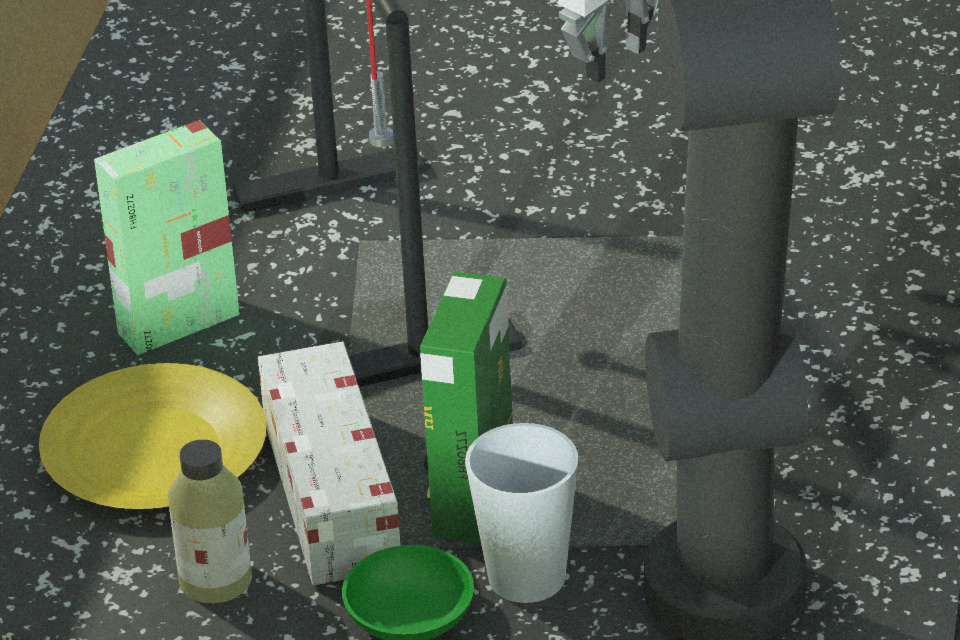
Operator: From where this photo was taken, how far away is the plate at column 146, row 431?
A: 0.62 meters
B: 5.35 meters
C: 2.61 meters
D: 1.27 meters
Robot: C
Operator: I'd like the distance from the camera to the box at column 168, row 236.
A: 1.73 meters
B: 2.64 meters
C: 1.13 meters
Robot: B
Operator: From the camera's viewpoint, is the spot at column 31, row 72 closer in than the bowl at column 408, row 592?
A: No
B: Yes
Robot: A
